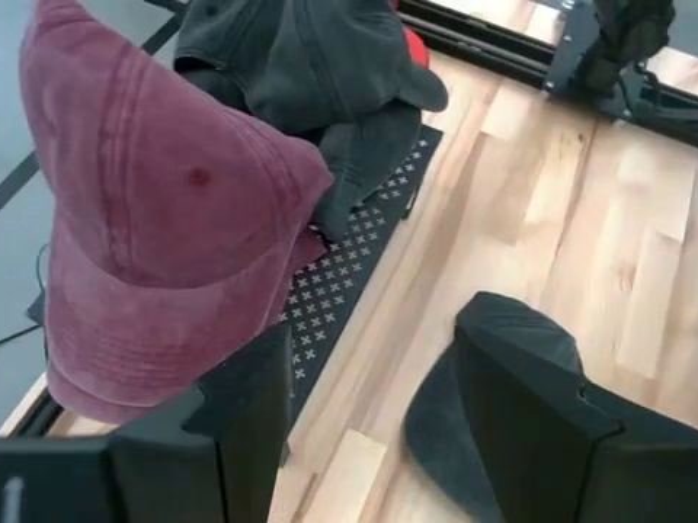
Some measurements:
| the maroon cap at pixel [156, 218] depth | 204 millimetres |
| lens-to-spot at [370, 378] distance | 480 millimetres |
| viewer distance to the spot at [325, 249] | 379 millimetres |
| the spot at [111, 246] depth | 221 millimetres |
